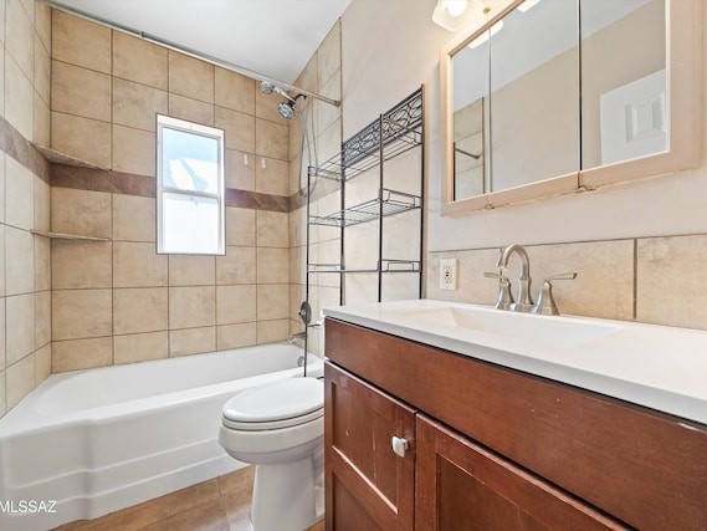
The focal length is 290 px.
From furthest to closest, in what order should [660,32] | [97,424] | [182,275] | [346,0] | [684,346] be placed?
1. [182,275]
2. [346,0]
3. [97,424]
4. [660,32]
5. [684,346]

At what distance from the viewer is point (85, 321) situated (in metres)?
1.77

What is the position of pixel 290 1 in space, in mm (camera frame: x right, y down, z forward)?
(-365, -1501, 1638)

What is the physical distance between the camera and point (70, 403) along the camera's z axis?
1.58 meters

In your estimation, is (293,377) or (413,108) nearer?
(413,108)

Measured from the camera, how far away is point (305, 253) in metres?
2.25

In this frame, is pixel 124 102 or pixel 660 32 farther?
pixel 124 102

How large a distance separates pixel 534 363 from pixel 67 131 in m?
2.56

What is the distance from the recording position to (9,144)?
126cm

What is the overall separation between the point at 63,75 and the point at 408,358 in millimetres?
2549

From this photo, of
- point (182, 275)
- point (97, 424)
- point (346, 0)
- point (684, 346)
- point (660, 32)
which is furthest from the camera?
point (182, 275)

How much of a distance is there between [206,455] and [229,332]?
3.17 ft

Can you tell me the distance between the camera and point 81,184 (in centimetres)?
175

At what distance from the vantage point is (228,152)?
2227 millimetres

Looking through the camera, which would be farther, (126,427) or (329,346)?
(126,427)

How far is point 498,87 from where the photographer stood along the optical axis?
0.94m

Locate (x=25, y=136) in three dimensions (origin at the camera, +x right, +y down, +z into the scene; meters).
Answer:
(-1.64, -0.64, 1.39)

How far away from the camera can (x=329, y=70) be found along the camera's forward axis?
1.88m

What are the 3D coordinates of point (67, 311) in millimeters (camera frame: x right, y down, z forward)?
(-1754, 282, 1720)

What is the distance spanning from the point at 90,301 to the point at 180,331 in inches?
22.0

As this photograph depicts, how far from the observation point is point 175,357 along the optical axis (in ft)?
6.66

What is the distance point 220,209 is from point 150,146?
0.60 m

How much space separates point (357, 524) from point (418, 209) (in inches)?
41.9
